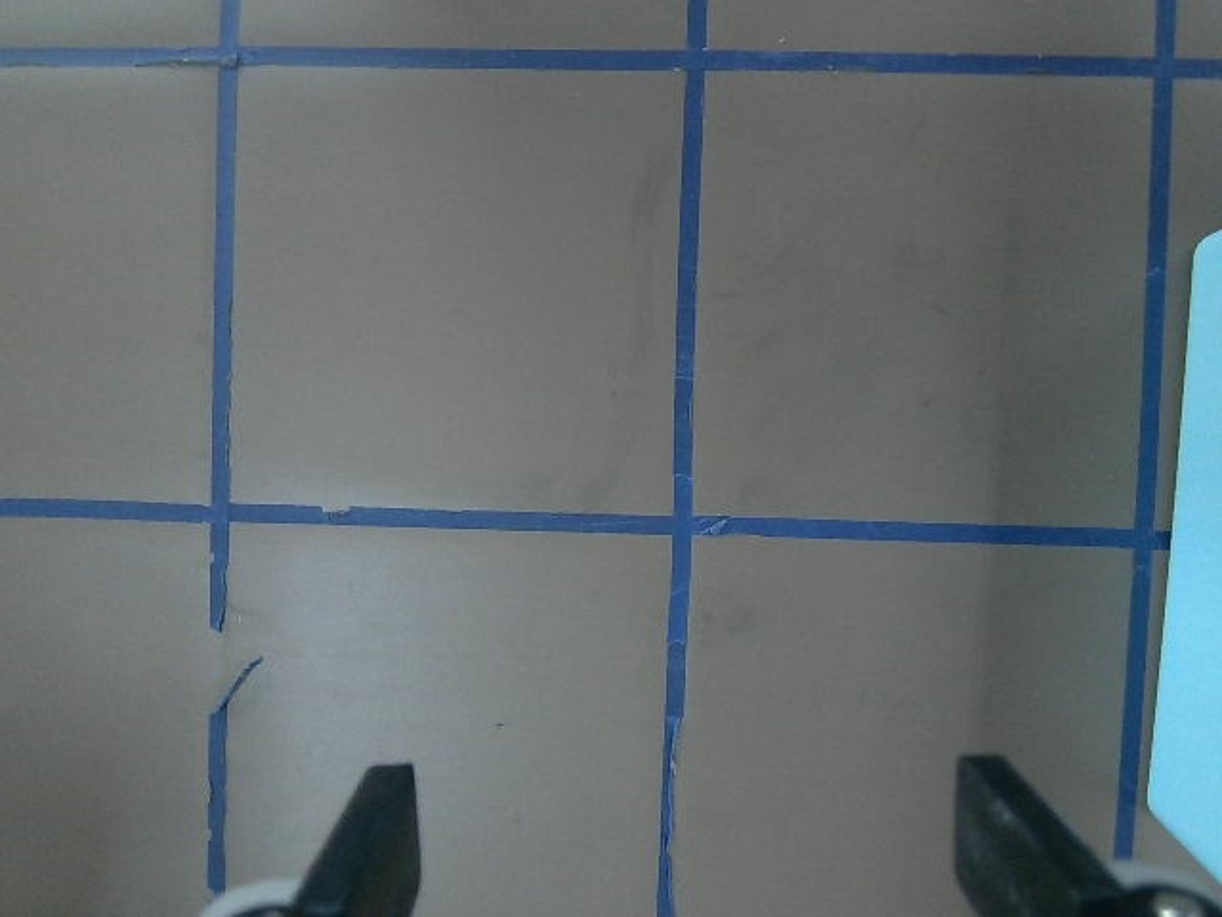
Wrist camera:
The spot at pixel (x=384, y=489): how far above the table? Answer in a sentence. The spot at pixel (x=384, y=489) is 0.0 cm above the table.
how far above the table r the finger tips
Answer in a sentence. The fingertips are 30.5 cm off the table.
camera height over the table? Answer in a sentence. The lens's height over the table is 46.2 cm.
